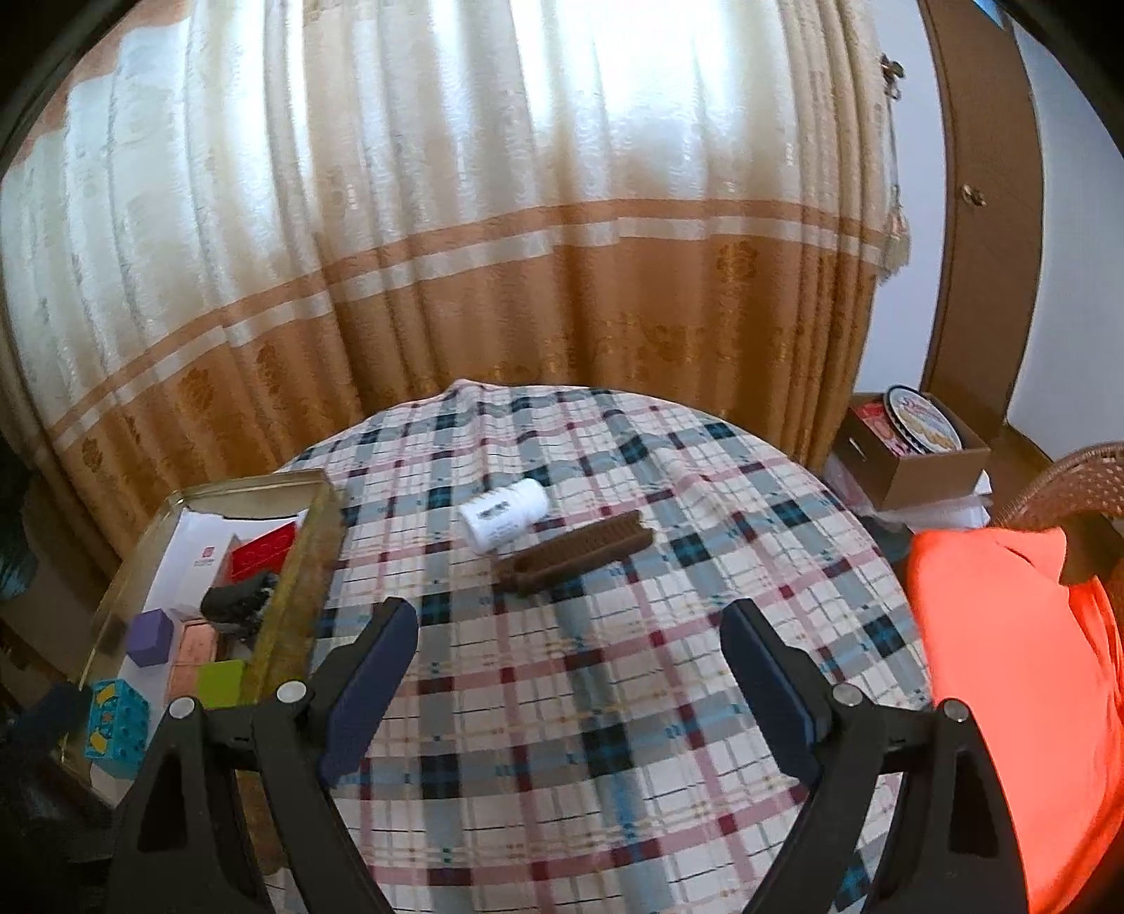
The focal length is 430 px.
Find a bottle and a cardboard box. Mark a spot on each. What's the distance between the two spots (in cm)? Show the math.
Bottle: pixel (504, 517), depth ≈ 26.8 cm
Cardboard box: pixel (913, 450), depth ≈ 70.1 cm
Gap in the image plane ≈ 78.5 cm
Depth gap = 70.1 - 26.8 = 43.3 cm
Straight-line distance = sqrt(gap in the image plane^2 + depth gap^2) = sqrt(78.5^2 + 43.3^2) = 89.7 cm
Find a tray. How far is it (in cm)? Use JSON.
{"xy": [295, 583], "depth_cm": 22.0}
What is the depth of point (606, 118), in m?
0.418
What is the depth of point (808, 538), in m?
0.246
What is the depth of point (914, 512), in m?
0.728
